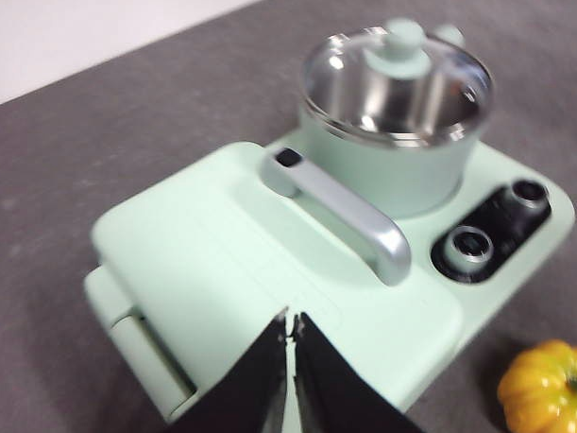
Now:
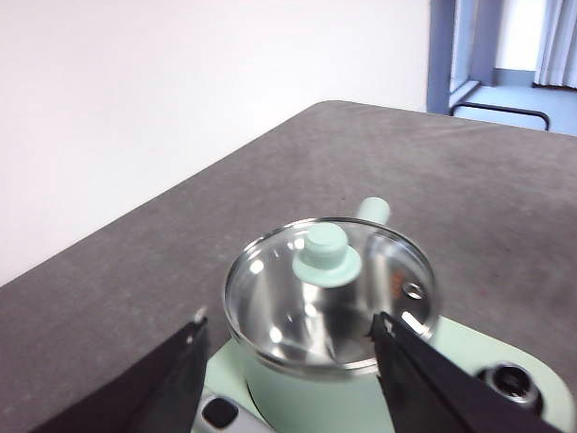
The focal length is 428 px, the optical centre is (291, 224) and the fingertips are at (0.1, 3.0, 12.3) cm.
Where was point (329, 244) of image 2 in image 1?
[409, 37]
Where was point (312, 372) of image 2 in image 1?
[369, 139]
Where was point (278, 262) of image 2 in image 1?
[352, 64]
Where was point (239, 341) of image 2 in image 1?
[311, 114]
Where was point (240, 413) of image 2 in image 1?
[305, 160]
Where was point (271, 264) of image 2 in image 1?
[347, 64]
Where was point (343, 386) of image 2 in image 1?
[391, 153]
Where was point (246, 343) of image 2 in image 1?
[317, 113]
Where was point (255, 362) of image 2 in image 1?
[321, 133]
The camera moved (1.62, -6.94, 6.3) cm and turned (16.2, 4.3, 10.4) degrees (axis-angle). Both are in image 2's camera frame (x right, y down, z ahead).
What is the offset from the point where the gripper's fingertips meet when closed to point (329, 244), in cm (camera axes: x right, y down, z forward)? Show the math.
In image 1: (409, 37)
Lens distortion: small
With the camera's turn undone = (409, 37) rotated by (-16.2, -4.3, -10.4) degrees = (345, 156)
Disparity in y = 156 - 244 = -88 px
Pixels from centre = 156 - 224 = -68 px
Depth = (focal length × move down - pixels from centre × move ahead) / disparity = (428 × (-6.94) - (-68) × 6.3) / (-88) = (-2970.32 - (-428.4)) / (-88) = -2541.92 / (-88) = 28.9 cm
Right of the camera = (x - centre x) × depth / focal length = (329 - 291) × 28.9 / 428 = 2.6 cm
Down from the camera = (y - centre y) × depth / focal length = (244 - 224) × 28.9 / 428 = 1.4 cm
Offset = (right, down, depth) - fingertips = (2.6, 1.4, 28.9) - (0.1, 3.0, 12.3) = (2.5, -1.6, 16.6) cm
Between the fingers? no
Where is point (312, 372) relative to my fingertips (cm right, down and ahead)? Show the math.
In image 1: (369, 139)
Lens distortion: small
With the camera's turn undone = (369, 139) rotated by (-16.2, -4.3, -10.4) degrees = (330, 251)
Disparity in y = 251 - 372 = -121 px
Pixels from centre = 251 - 224 = 27 px
Depth = (focal length × move down - pixels from centre × move ahead) / disparity = (428 × (-6.94) - 27 × 6.3) / (-121) = (-2970.32 - 170.1) / (-121) = -3140.42 / (-121) = 26.0 cm
Right of the camera = (x - centre x) × depth / focal length = (312 - 291) × 26.0 / 428 = 1.3 cm
Down from the camera = (y - centre y) × depth / focal length = (372 - 224) × 26.0 / 428 = 9.0 cm
Offset = (right, down, depth) - fingertips = (1.3, 9.0, 26.0) - (0.1, 3.0, 12.3) = (1.2, 6.0, 13.7) cm
Between the fingers? no
